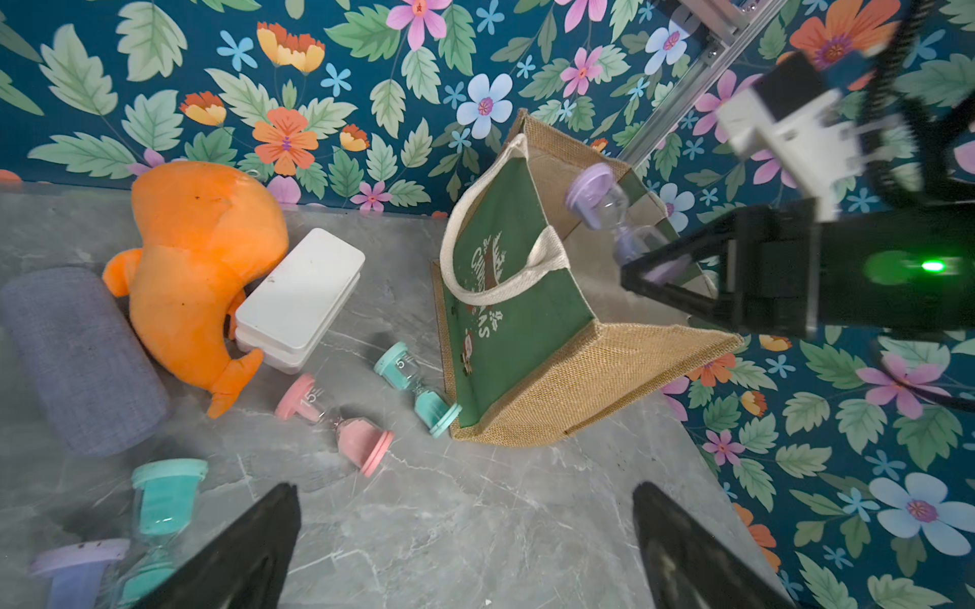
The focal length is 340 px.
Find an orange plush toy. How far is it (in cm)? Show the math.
Position in the image: (208, 214)
Edges: (170, 371), (217, 164)
Size in pixels = sqrt((217 - 170)^2 + (371 - 164)^2) = 212 px
Real size ≈ 17.9 cm
Distance = focal length * real size / size in pixels = 340 * 17.9 / 212 = 28.7 cm
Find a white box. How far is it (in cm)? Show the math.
Position in the image: (286, 313)
Edges: (262, 350), (336, 237)
Size in pixels = sqrt((336 - 262)^2 + (350 - 237)^2) = 135 px
Real size ≈ 13.7 cm
Distance = focal length * real size / size in pixels = 340 * 13.7 / 135 = 34.5 cm
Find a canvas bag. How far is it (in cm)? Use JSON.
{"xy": [556, 347], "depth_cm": 26.7}
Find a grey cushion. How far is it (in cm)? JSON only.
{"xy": [83, 356], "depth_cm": 24.9}
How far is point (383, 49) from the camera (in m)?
0.371
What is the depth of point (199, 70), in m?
0.328
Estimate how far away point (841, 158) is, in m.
0.179
